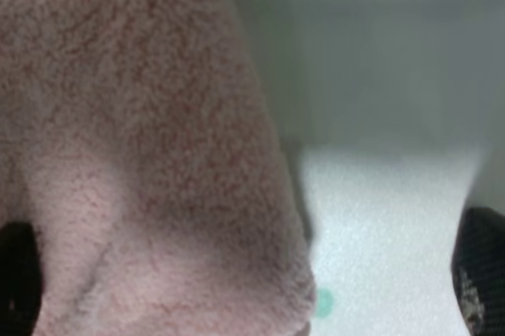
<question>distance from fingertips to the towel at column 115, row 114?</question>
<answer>1.7 inches</answer>
